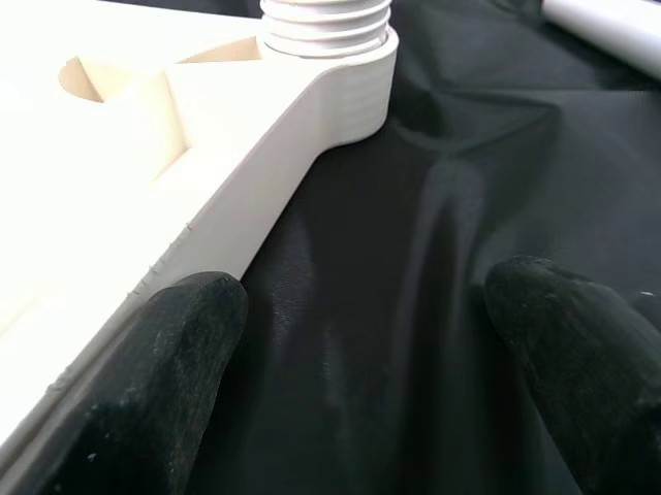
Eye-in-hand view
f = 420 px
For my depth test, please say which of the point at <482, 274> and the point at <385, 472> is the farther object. point at <482, 274>
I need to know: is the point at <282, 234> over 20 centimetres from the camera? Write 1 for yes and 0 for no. 0
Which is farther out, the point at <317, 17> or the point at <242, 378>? point at <317, 17>
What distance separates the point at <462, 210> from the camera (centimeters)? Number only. 12.9
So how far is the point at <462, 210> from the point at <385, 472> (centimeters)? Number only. 7.9
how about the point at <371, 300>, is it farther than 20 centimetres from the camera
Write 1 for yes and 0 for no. 0
